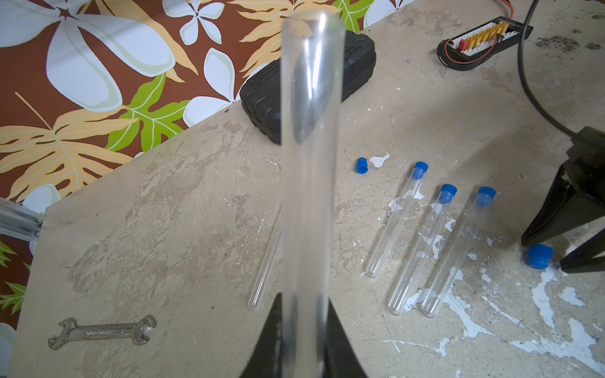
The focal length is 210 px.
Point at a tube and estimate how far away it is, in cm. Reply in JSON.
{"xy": [475, 215], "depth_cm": 25.0}
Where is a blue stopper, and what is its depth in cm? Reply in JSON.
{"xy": [540, 252], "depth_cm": 21.0}
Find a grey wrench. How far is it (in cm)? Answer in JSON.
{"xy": [131, 329], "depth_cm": 26.4}
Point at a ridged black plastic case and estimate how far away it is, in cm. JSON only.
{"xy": [259, 92], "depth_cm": 36.1}
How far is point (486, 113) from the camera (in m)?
0.325
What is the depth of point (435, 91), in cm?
37.1
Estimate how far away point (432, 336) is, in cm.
20.3
